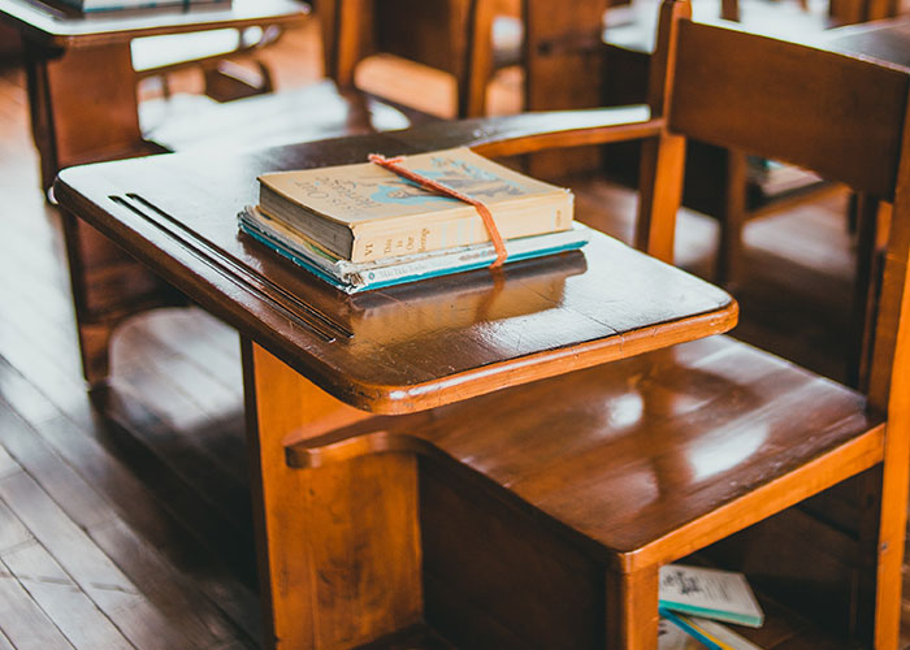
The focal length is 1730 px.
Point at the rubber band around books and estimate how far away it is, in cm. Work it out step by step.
Pixel: (447, 193)
Endpoints: (371, 154), (507, 254)
Apparent size = sqrt((507 - 371)^2 + (254 - 154)^2) = 169 px
True size: about 12.5 cm
Depth = focal length * true size / apparent size = 1730 * 12.5 / 169 = 128.0 cm
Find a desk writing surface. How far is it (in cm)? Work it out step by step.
Pixel: (388, 321)
Endpoints: (60, 202), (731, 326)
Apparent size = sqrt((731 - 60)^2 + (326 - 202)^2) = 682 px
True size: about 47.4 cm
Depth = focal length * true size / apparent size = 1730 * 47.4 / 682 = 120.2 cm
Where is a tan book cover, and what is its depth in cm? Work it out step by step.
Pixel: (412, 208)
Endpoints: (261, 206), (571, 203)
Apparent size = sqrt((571 - 261)^2 + (206 - 203)^2) = 310 px
True size: about 22.3 cm
Depth = focal length * true size / apparent size = 1730 * 22.3 / 310 = 124.4 cm
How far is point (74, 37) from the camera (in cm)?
187.8
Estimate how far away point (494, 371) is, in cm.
112.4
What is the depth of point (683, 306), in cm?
121.7
